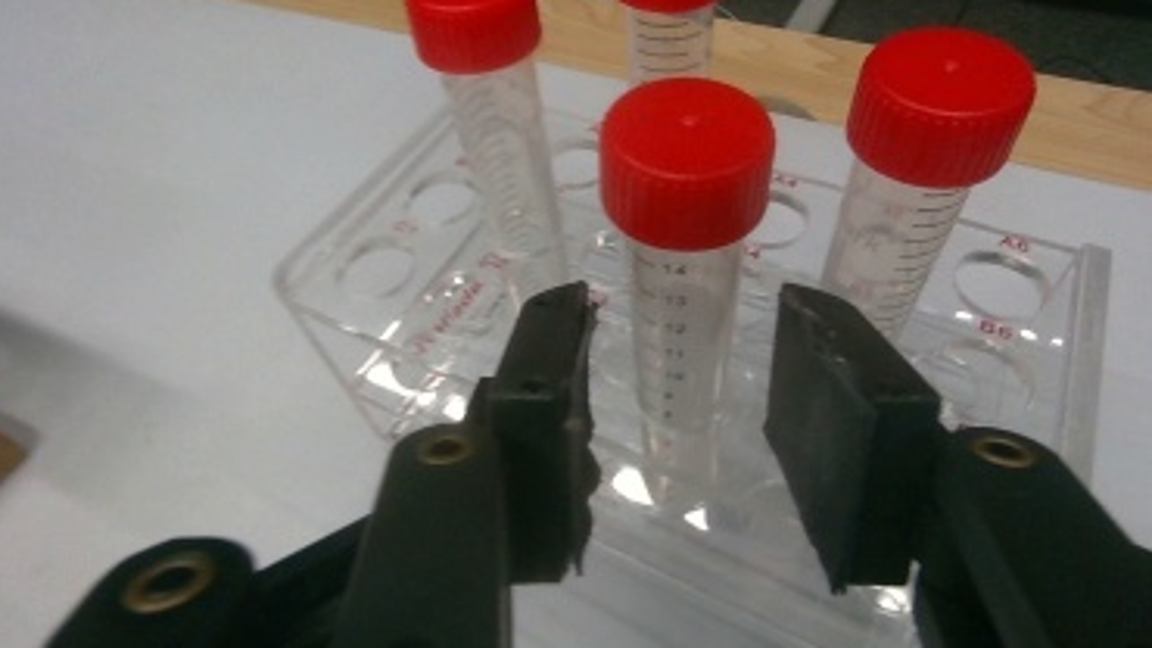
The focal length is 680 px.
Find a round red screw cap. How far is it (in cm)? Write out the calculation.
Position in the image: (471, 7)
Opposite edges: (412, 22), (535, 1)
Apparent size = √((535 - 412)² + (22 - 1)²) = 125 px
Physical size ≈ 1.9 cm
Depth = focal length · physical size / apparent size = 680 · 1.9 / 125 = 10.3 cm
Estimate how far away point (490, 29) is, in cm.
10.4
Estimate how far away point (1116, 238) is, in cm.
23.1
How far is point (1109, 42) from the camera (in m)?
1.325
